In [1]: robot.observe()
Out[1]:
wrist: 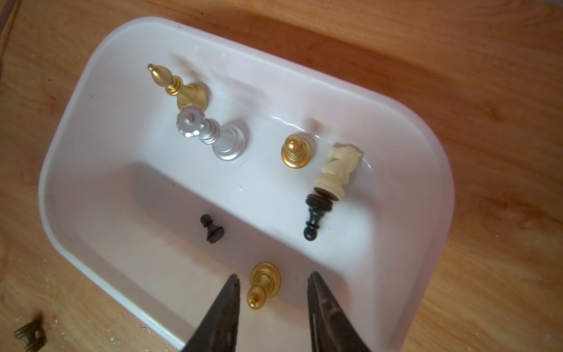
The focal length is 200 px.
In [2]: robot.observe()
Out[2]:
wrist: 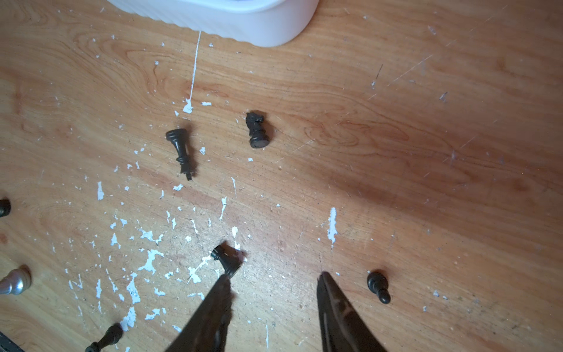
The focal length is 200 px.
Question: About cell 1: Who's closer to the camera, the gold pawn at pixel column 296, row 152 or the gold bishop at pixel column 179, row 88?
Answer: Closer: the gold pawn

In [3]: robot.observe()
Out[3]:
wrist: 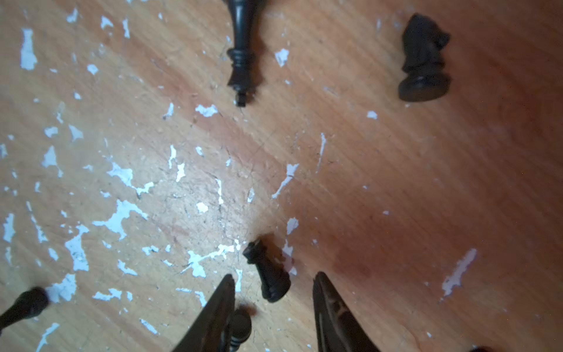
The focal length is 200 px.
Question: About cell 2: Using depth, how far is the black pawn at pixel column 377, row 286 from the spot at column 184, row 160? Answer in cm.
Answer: Straight line: 19.6 cm.

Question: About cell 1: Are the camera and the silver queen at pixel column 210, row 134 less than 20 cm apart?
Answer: Yes

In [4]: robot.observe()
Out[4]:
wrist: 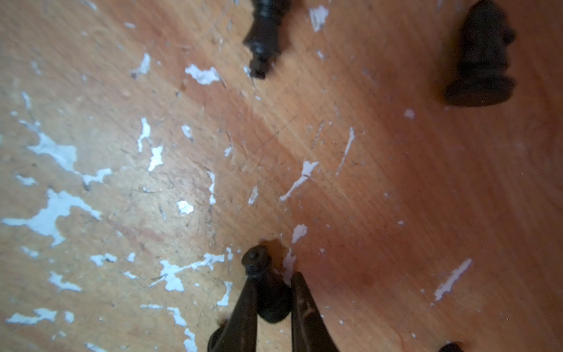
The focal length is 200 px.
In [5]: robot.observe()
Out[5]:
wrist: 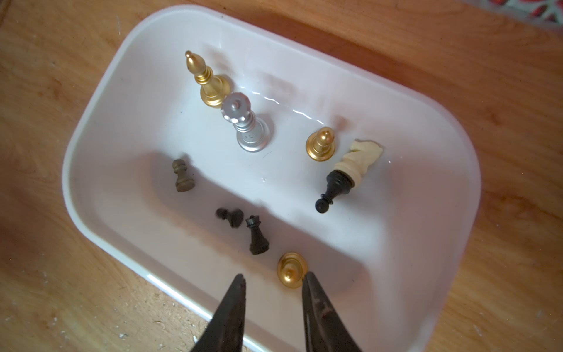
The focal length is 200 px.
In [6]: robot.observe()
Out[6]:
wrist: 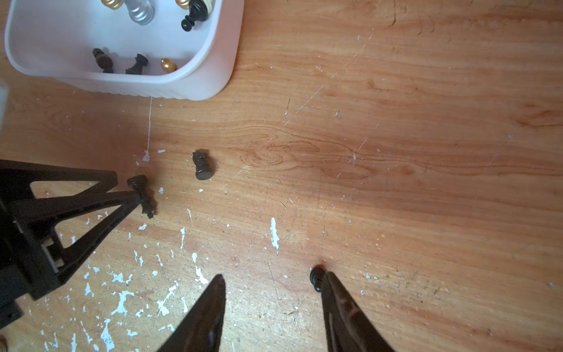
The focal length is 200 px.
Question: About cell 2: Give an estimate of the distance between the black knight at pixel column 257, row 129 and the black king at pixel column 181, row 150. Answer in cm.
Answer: I'd say 7.8 cm.

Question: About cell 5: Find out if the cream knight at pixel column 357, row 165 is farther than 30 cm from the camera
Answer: No

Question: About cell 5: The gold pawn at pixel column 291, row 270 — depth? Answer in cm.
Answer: Somewhere near 16.0 cm.

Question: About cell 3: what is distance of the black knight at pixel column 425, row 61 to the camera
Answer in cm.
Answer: The black knight at pixel column 425, row 61 sits about 8.0 cm away.

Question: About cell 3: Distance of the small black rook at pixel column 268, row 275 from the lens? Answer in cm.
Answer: I'd say 10.4 cm.

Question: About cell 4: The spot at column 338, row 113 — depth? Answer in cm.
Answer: Roughly 7.9 cm.

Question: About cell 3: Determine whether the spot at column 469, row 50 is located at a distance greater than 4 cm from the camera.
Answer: Yes

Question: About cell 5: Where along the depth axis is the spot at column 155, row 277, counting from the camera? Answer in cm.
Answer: It's 11.8 cm away.

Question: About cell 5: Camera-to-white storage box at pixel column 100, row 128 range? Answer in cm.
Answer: Depth: 14.8 cm.

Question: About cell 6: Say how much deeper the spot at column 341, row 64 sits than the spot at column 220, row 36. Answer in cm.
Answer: 3.5 cm farther.

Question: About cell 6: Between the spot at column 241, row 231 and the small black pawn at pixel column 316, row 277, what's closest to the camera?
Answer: That's the small black pawn at pixel column 316, row 277.

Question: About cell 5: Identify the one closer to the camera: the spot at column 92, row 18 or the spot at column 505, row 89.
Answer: That's the spot at column 505, row 89.

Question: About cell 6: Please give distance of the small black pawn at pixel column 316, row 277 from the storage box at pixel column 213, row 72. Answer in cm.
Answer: I'd say 20.0 cm.

